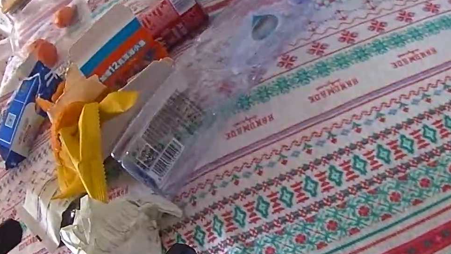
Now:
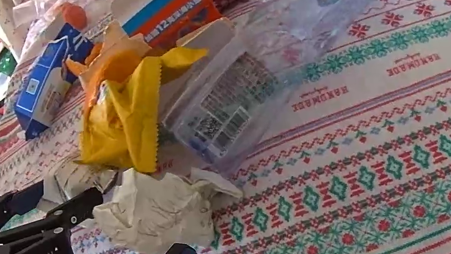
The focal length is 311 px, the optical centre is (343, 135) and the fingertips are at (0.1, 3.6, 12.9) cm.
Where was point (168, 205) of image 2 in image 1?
[118, 225]
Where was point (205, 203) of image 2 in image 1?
[152, 223]
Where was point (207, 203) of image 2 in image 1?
[154, 223]
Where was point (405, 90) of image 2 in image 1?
[324, 115]
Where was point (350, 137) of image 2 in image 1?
[274, 160]
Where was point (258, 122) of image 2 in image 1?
[192, 150]
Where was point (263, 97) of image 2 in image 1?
[193, 129]
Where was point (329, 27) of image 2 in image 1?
[260, 60]
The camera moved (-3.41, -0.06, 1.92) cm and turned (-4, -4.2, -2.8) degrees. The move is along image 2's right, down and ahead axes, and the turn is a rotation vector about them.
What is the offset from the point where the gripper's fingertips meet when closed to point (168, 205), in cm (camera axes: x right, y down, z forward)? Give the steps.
Same point in image 1: (118, 225)
Lens distortion: too large to triangulate
Depth ≈ 14.4 cm
Right of the camera ≈ -9.3 cm
Down from the camera ≈ 3.7 cm
Offset = (right, down, depth) − fingertips = (-9.3, 3.7, 14.4) − (0.1, 3.6, 12.9) = (-9.4, 0.1, 1.5) cm
Would closing now pinch that exact spot? no
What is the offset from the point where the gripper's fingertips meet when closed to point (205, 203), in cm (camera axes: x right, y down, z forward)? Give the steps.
Same point in image 1: (152, 223)
Lens distortion: too large to triangulate
Depth ≈ 16.4 cm
Right of the camera ≈ -8.0 cm
Down from the camera ≈ 3.9 cm
Offset = (right, down, depth) − fingertips = (-8.0, 3.9, 16.4) − (0.1, 3.6, 12.9) = (-8.1, 0.3, 3.5) cm
Would closing now pinch that exact spot? no
